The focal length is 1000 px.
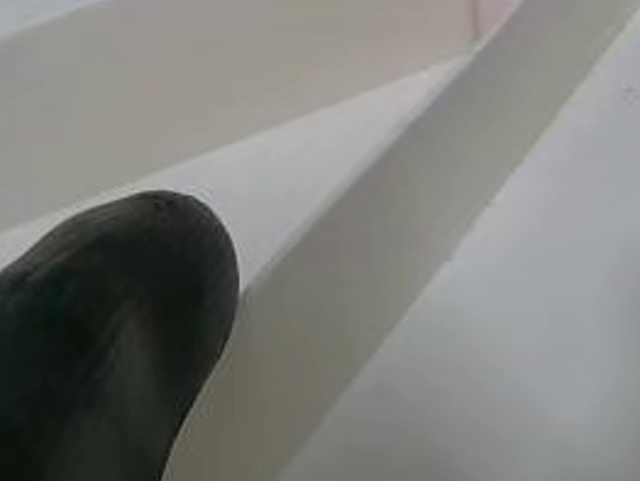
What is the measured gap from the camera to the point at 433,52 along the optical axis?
6.17 inches

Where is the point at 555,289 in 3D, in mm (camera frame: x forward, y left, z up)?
(116, -28, -6)

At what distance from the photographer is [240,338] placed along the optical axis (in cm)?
11.1

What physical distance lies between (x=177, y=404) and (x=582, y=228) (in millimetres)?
72

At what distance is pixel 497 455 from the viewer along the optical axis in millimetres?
115

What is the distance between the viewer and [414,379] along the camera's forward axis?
0.14 m

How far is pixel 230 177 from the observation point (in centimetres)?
15.8

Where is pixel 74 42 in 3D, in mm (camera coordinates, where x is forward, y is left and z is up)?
(147, 35, 29)

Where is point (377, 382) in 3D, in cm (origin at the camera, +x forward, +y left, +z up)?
(14.3, -0.9, -2.0)

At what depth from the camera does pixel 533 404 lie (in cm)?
11.4

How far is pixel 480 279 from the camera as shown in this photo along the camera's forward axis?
14.0cm

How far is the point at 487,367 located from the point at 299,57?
5.8 cm

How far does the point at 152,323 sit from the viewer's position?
0.08 metres

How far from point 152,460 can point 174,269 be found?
0.64 inches

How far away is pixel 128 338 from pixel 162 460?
0.02 meters

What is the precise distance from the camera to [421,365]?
5.49 inches
